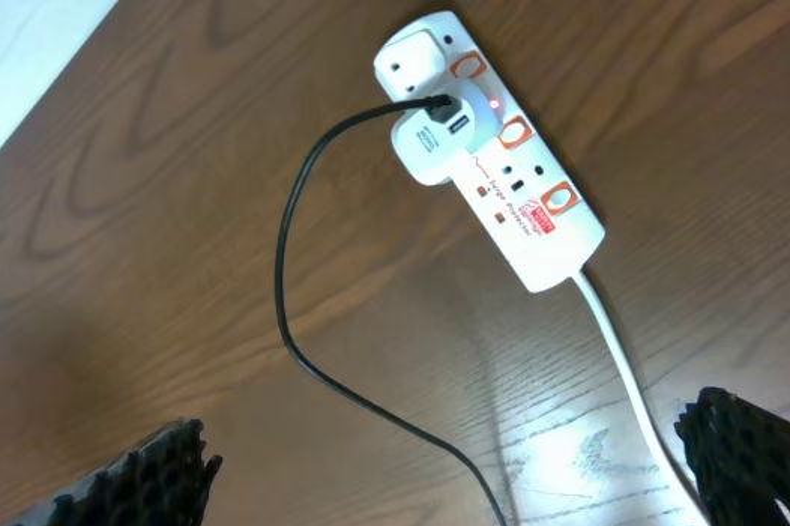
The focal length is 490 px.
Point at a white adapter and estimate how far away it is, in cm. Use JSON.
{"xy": [469, 143], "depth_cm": 30.5}
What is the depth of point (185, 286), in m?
0.468
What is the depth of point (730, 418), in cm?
8.0
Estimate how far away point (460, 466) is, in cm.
41.0
